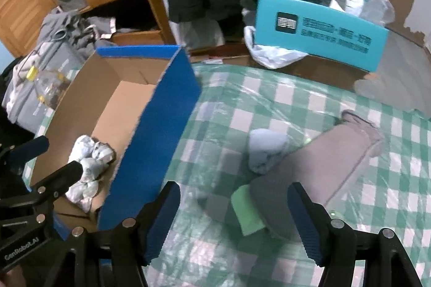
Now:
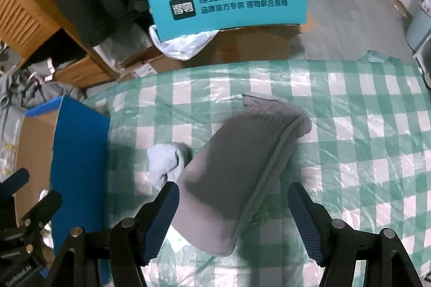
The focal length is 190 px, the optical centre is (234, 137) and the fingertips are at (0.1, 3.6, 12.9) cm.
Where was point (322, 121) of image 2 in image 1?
[382, 152]
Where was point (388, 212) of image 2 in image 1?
[412, 237]
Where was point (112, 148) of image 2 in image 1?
[200, 119]
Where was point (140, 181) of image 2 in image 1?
[228, 159]
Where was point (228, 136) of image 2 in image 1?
[333, 141]
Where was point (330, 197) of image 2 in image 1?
[377, 213]
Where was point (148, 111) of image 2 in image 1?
[249, 98]
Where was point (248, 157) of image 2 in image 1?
[344, 160]
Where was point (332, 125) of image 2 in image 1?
[388, 158]
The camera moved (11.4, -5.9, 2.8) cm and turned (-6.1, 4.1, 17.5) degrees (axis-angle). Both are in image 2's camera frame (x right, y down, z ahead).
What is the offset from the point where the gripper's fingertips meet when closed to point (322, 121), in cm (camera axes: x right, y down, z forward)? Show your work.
Same point in image 1: (382, 152)
Lens distortion: too large to triangulate
Depth ≈ 25.5 cm
Right of the camera ≈ 12.8 cm
Down from the camera ≈ -2.3 cm
From the fingertips = (right, down, depth) − fingertips = (12.8, -2.3, 25.5) − (0.1, 3.6, 12.9) = (12.7, -5.9, 12.6) cm
Between the fingers? no
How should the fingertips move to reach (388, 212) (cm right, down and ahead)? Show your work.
Same point in image 1: (412, 237)
Lens distortion: too large to triangulate
Depth ≈ 20.2 cm
Right of the camera ≈ 23.8 cm
Down from the camera ≈ 11.6 cm
From the fingertips = (right, down, depth) − fingertips = (23.8, 11.6, 20.2) − (0.1, 3.6, 12.9) = (23.7, 8.0, 7.3) cm
Between the fingers? no
